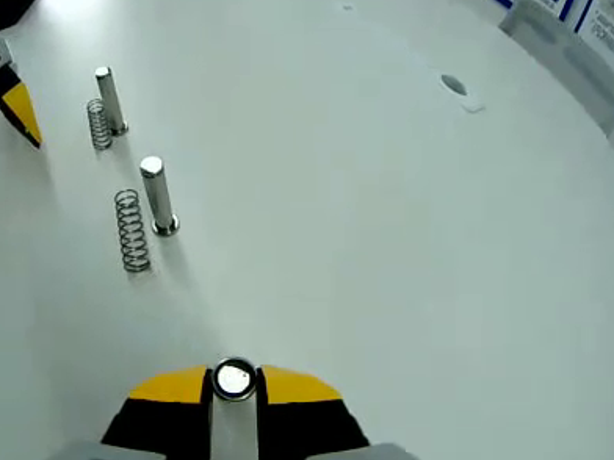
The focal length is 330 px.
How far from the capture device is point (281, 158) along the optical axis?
24.0cm

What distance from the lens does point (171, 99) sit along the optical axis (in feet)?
0.82

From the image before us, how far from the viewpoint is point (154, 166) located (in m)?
0.14

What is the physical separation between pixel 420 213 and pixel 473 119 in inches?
7.44

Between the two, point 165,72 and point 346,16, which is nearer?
point 165,72

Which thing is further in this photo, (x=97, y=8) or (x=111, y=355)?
(x=97, y=8)

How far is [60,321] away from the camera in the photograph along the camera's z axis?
0.14 meters

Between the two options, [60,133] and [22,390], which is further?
[60,133]

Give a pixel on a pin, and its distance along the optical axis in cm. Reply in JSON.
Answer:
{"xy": [234, 379], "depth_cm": 10.6}

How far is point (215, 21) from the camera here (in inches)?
13.42

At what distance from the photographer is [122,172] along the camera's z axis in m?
0.20

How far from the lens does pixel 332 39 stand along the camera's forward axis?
14.32 inches

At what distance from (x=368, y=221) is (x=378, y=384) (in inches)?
4.26

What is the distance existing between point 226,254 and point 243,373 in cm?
9.5

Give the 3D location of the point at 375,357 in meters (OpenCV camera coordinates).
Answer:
(0.042, 0.073, 0.181)

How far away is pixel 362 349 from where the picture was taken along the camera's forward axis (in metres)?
0.18

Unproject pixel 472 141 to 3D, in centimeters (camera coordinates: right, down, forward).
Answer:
(18.2, -9.0, 31.6)

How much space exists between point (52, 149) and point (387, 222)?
264 mm
